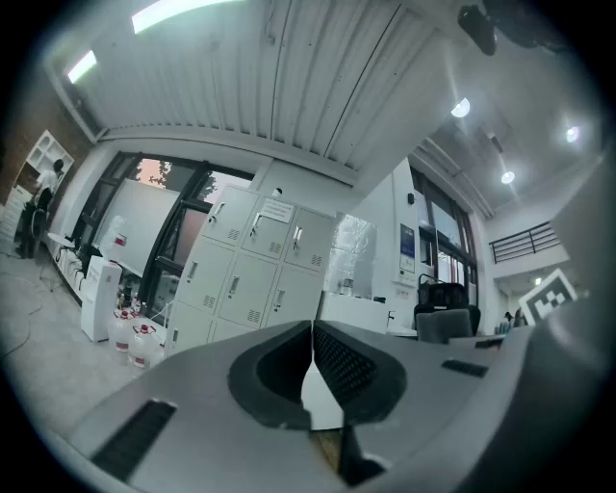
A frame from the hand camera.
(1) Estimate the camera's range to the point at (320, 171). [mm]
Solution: 1740
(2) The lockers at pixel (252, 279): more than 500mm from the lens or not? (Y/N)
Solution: Y
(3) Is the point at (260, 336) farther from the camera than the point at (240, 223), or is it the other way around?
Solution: point at (240, 223)
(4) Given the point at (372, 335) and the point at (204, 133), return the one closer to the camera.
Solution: point at (372, 335)
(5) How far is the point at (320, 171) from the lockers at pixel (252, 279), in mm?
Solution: 1551
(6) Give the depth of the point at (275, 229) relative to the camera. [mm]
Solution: 975
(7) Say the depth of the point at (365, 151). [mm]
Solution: 1491
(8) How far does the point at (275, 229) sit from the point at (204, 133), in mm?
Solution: 1985
